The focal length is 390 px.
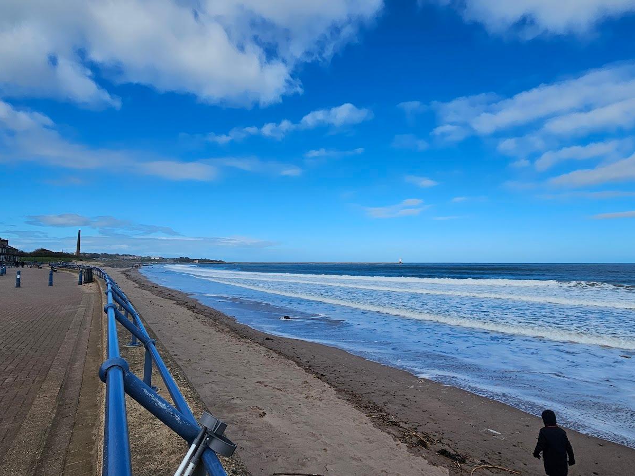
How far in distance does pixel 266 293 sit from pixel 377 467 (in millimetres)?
26372

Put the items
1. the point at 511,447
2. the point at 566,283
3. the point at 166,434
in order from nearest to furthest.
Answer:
the point at 166,434
the point at 511,447
the point at 566,283

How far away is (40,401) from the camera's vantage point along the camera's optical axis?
5095mm

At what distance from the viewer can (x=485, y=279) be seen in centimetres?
4722

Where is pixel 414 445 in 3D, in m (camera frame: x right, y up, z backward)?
(1.28, -2.71, -5.09)

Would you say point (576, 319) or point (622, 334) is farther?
point (576, 319)

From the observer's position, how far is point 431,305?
845 inches

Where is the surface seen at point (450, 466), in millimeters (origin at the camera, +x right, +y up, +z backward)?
(1581, -2713, -4611)

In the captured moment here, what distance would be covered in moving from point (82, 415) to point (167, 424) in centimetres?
419

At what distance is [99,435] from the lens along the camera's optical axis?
392cm

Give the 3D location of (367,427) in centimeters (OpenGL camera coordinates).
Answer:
(72, -268, -556)

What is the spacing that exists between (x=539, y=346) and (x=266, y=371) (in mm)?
8425

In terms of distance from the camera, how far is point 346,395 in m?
7.06

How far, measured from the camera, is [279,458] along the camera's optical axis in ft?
14.3

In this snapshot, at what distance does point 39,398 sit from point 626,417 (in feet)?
29.2

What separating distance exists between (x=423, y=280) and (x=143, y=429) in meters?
44.1

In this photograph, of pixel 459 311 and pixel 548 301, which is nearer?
pixel 459 311

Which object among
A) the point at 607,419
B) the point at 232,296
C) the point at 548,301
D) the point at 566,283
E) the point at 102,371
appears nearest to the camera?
the point at 102,371

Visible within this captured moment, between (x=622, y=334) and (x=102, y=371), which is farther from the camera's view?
(x=622, y=334)

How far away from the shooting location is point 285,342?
1209 centimetres

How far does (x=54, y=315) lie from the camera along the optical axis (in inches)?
480

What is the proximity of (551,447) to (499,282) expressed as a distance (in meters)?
41.6

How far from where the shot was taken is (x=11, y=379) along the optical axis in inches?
235
